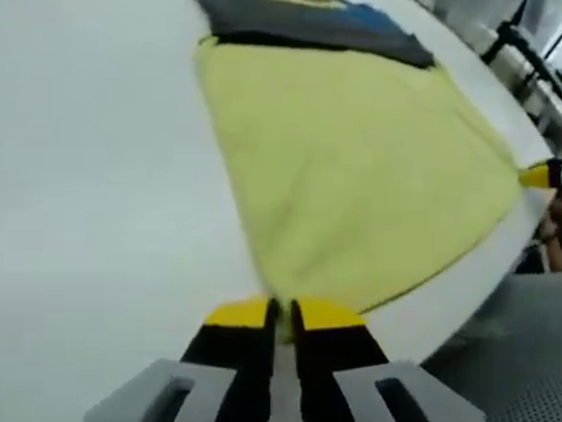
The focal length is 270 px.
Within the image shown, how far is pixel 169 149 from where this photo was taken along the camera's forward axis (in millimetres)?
150

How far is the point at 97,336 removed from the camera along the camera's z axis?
0.317 ft

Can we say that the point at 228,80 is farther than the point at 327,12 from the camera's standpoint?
No

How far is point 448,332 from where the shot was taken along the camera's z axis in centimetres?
13.9

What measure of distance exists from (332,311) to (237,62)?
0.198 meters

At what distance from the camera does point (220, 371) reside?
0.213ft

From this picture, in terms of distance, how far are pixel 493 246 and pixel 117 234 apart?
0.276 metres

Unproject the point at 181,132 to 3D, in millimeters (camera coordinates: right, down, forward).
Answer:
(-63, -48, 158)

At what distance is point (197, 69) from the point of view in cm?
18.7

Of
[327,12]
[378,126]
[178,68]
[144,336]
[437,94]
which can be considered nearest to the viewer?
[144,336]

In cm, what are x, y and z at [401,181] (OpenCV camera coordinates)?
(8.8, -2.0, 18.4)

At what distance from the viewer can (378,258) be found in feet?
0.496

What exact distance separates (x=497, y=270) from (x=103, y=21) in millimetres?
462

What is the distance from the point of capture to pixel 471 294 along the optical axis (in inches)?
6.17

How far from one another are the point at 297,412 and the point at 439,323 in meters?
0.102

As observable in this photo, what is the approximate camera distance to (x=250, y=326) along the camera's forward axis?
9.2 centimetres

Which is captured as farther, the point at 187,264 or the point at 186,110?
the point at 186,110

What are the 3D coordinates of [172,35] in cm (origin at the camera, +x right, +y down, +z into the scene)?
(-10.5, -16.4, 20.4)

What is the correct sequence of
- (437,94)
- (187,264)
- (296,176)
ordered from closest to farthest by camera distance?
(187,264) < (296,176) < (437,94)

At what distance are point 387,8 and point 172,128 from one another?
55.5cm

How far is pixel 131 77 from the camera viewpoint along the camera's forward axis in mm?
168

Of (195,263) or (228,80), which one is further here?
(228,80)

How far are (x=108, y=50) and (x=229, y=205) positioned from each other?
0.192 meters
